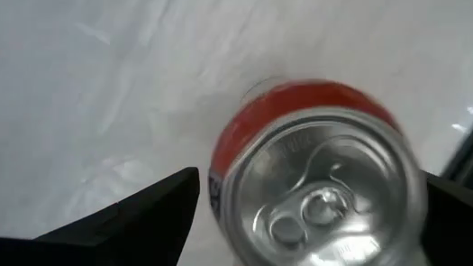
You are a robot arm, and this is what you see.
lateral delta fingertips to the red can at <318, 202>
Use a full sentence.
The left/right gap between the gripper fingers and the red can at <318, 202> measures 0.001 metres to the right.
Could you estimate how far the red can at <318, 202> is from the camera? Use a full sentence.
The camera sees the red can at <318, 202> at a depth of 0.067 metres.
